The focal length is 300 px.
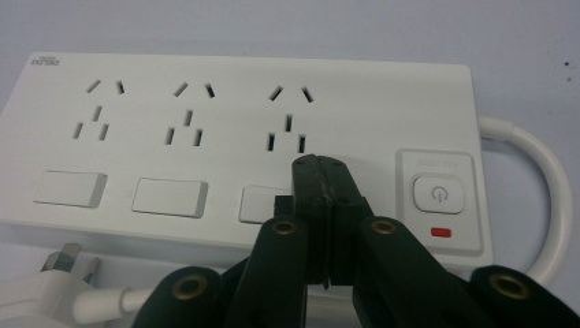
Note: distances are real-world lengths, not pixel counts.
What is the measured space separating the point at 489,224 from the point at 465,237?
11 mm

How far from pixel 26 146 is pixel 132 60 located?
6.0cm

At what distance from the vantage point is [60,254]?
0.397 ft

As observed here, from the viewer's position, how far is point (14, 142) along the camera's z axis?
133 mm

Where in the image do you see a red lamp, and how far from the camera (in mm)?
[442, 233], 103 mm

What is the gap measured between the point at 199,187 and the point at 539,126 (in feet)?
0.524

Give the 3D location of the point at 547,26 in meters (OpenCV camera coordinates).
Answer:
(0.140, -0.074, 0.161)

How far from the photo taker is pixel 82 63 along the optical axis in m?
0.145

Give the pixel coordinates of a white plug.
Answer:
(41, 290)

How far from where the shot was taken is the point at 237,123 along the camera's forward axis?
0.127 m

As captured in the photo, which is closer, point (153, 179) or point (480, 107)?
point (153, 179)

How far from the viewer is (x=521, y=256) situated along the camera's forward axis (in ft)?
0.402

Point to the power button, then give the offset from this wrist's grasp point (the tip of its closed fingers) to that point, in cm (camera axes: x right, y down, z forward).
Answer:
(438, 193), offset (4.5, 0.4, -0.4)

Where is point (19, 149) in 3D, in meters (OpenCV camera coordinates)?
(-0.120, -0.006, 0.132)

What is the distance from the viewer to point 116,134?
13.0cm

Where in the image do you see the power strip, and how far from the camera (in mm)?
[226,146], 123 mm

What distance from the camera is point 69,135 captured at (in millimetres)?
132

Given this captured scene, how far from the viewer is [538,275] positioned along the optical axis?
0.379ft

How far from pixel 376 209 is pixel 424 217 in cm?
1.7

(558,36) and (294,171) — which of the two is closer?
(294,171)
